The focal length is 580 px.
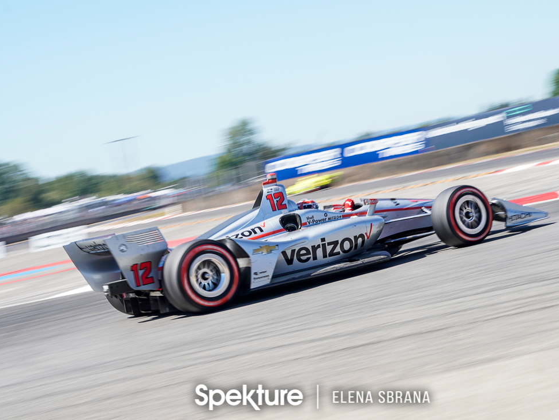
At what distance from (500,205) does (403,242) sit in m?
1.33

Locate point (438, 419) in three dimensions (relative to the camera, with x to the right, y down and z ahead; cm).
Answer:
(75, 99, 273)

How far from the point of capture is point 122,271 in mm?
5718

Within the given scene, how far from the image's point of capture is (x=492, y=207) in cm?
723

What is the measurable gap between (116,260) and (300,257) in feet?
6.12

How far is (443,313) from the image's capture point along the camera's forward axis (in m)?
4.26

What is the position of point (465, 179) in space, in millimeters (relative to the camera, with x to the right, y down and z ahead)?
(5215, -840, 16109)

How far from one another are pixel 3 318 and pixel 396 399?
6.85 m

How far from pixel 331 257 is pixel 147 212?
31897 mm

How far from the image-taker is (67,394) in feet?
13.3

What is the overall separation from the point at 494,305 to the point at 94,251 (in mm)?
3953

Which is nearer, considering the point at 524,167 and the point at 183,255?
the point at 183,255

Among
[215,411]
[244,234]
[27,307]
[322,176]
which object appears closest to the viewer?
[215,411]

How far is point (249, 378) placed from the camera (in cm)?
369

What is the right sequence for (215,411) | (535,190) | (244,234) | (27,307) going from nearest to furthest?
(215,411) < (244,234) < (27,307) < (535,190)

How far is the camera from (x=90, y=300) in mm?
8277

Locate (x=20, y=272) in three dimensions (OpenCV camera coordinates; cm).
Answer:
(-632, 154, 1468)

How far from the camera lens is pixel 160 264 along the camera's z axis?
5943mm

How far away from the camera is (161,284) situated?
19.5ft

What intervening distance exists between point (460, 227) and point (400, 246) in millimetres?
778

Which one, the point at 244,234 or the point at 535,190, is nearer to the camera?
the point at 244,234

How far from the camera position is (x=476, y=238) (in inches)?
270

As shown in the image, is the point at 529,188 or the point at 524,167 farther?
the point at 524,167
